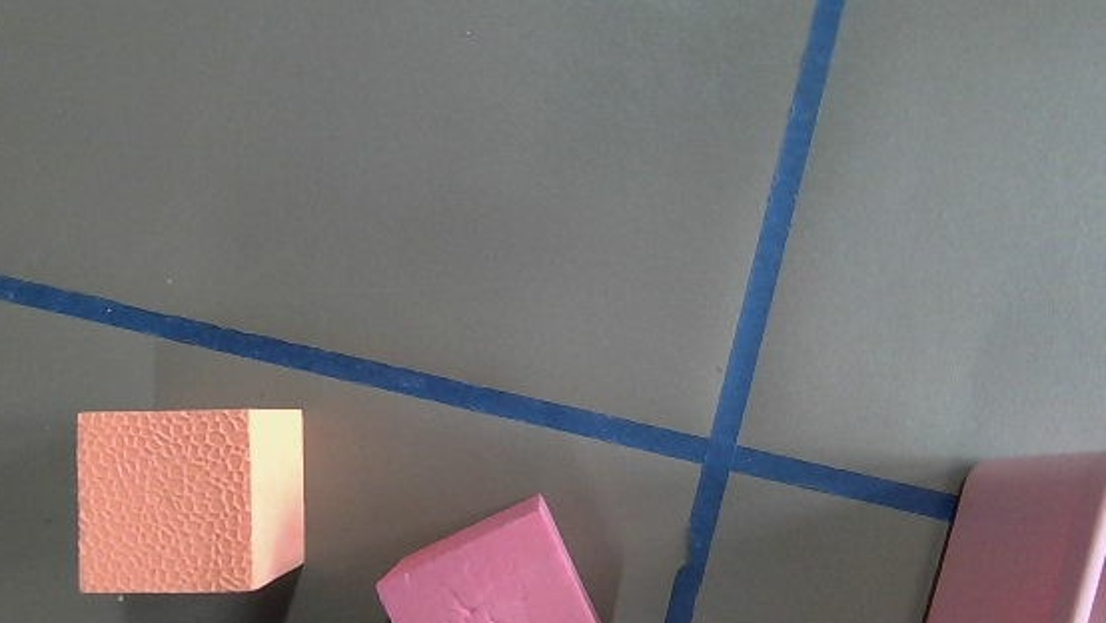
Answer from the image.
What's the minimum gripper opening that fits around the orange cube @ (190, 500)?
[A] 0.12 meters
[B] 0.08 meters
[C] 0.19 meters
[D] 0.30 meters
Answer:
B
